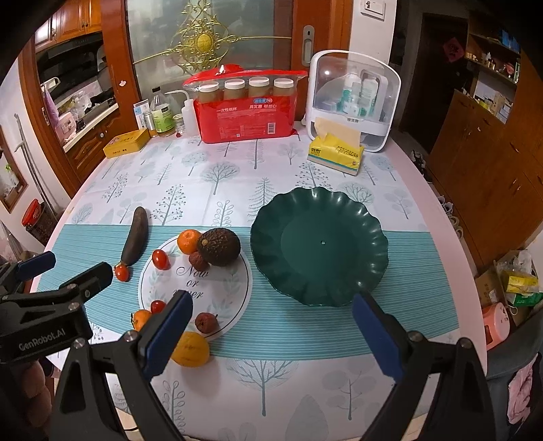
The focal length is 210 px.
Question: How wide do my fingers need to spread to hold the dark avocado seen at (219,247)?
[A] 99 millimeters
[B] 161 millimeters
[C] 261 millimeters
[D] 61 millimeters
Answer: D

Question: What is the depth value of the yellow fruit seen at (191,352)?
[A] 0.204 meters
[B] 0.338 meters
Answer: A

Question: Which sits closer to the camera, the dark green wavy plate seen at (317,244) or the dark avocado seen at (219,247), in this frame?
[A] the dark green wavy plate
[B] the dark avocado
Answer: B

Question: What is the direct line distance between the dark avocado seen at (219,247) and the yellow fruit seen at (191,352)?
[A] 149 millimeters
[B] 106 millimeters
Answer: A

